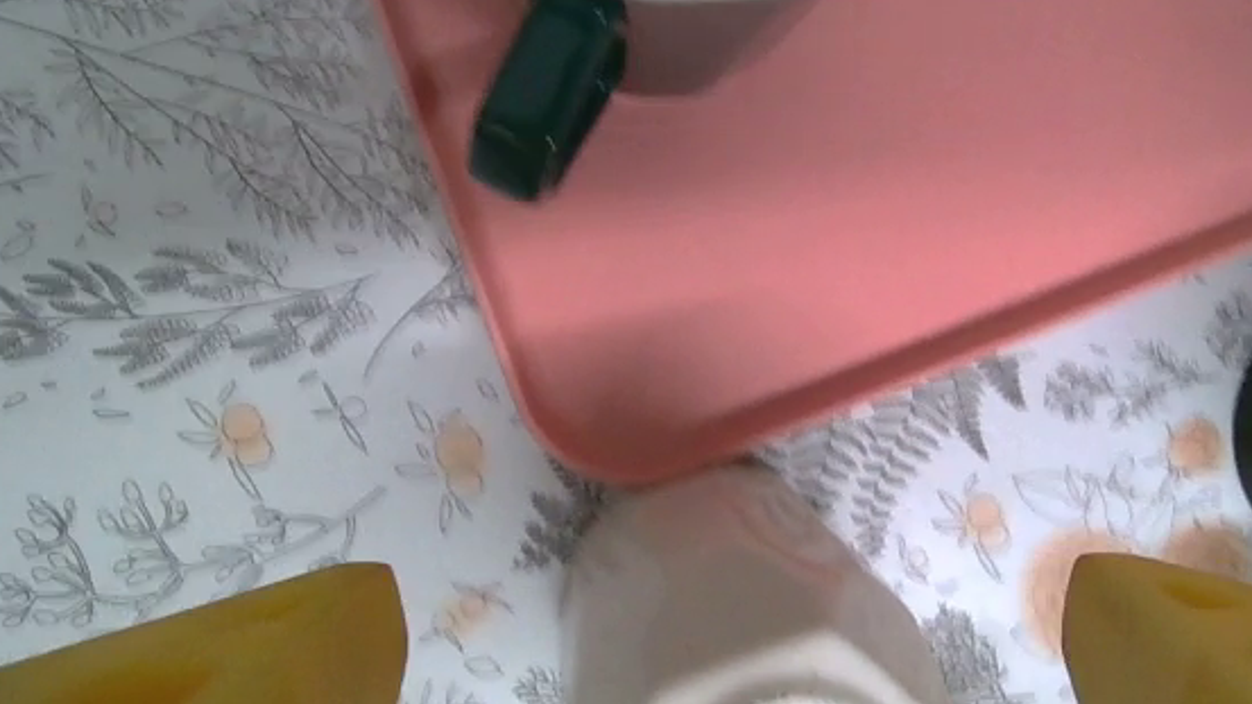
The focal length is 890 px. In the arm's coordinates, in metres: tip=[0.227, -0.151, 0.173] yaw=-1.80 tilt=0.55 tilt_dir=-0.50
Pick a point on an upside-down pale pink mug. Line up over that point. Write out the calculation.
Upside-down pale pink mug: pixel (755, 659)
Spot straight below the gripper: (640, 442)
Offset right in the image: about 0.012 m
Offset up in the image: about -0.025 m
Image right, in the arm's axes = (cos(yaw), sin(yaw)) = (cos(-1.80), sin(-1.80)) = (-0.227, -0.974)
Image up, in the arm's axes = (-sin(yaw), cos(yaw)) = (0.974, -0.227)
Move = offset right * image right + offset up * image up = 0.012 * (-0.227, -0.974) + (-0.025) * (0.974, -0.227) = (-0.027, -0.006) m
Goal = tip + move = (0.227, -0.151) + (-0.027, -0.006) = (0.200, -0.157) m
Length of the move = sqrt((-0.027)^2 + (-0.006)^2) = 0.028 m
Lined up before the move (within 0.02 m)? 0.028 >= 0.02, so no
